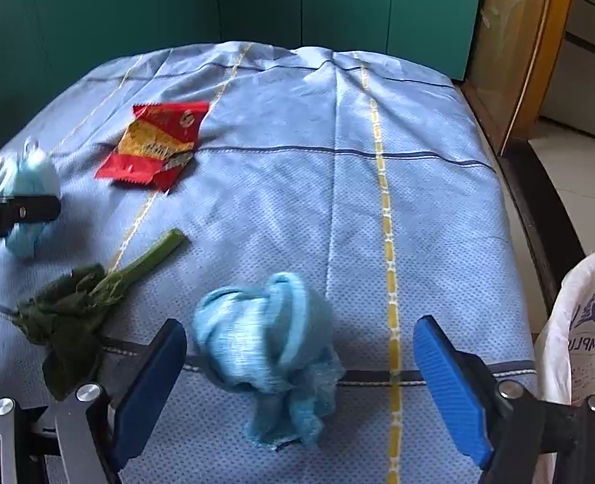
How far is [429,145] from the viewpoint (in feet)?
0.819

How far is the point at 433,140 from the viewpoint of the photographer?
0.256 meters

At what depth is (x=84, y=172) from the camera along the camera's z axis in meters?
0.237

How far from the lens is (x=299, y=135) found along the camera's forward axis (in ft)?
0.852

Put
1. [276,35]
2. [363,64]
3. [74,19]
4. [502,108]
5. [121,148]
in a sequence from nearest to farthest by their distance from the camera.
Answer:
[121,148]
[363,64]
[74,19]
[502,108]
[276,35]

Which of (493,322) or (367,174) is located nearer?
(493,322)

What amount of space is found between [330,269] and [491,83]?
55.98 inches

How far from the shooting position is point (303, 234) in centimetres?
19.1

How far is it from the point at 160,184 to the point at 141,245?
0.170 feet

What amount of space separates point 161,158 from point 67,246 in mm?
90

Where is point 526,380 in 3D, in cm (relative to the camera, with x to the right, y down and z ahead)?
(11.0, 6.8, 12.7)

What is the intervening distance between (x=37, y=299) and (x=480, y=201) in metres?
0.274

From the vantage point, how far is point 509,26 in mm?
916

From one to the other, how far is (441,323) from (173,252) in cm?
14.6

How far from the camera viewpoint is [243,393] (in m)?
0.133

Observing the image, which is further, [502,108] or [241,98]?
[502,108]

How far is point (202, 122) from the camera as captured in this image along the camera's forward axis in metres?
0.280

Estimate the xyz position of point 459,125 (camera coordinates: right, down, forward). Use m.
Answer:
(0.145, -0.103, 0.268)

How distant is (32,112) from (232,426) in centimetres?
82.7

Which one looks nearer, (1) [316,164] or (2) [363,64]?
(1) [316,164]

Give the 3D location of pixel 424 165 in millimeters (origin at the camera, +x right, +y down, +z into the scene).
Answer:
(93, -55, 233)

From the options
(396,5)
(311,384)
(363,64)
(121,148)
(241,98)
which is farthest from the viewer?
(396,5)

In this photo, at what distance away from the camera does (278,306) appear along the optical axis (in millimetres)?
111
